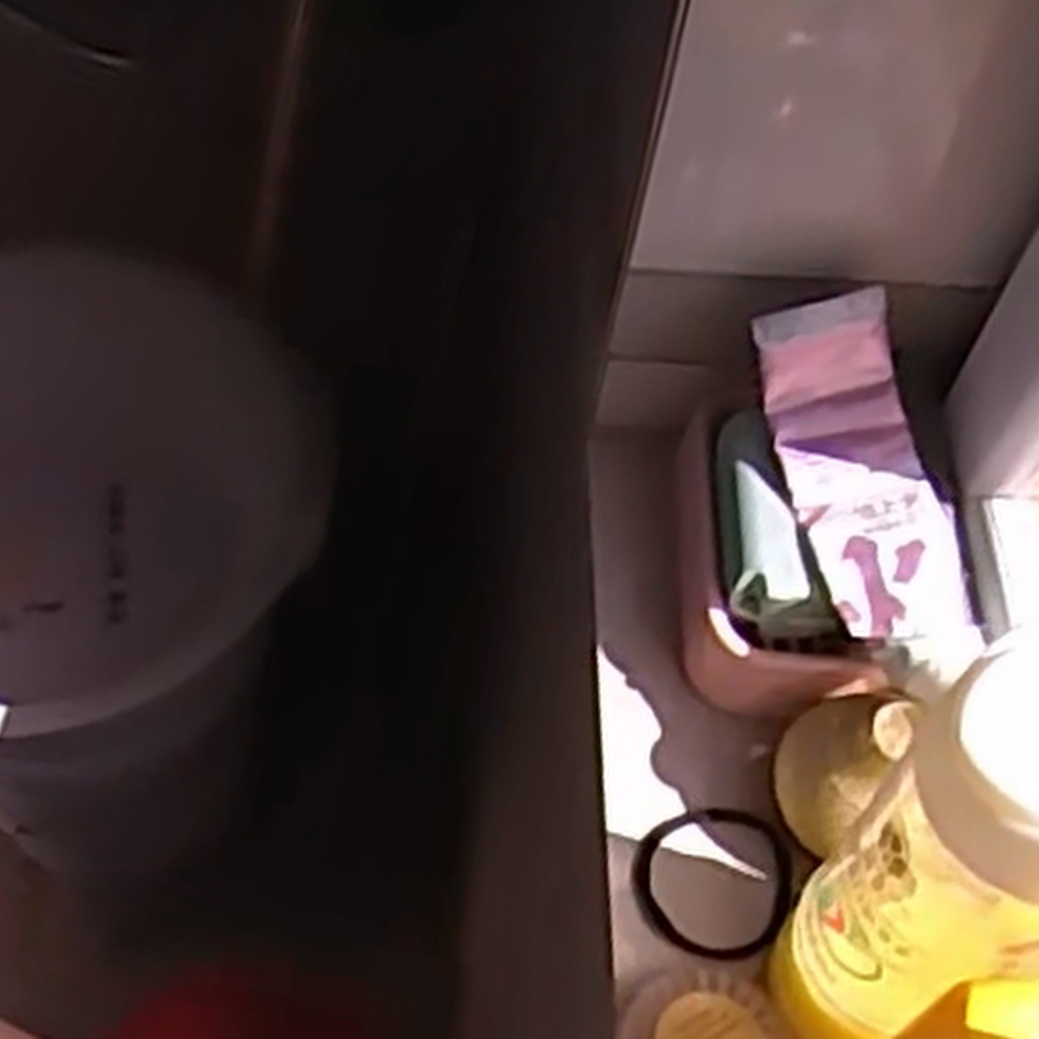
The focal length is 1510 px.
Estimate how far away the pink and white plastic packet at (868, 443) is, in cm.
52.3
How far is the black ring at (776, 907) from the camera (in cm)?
52.2
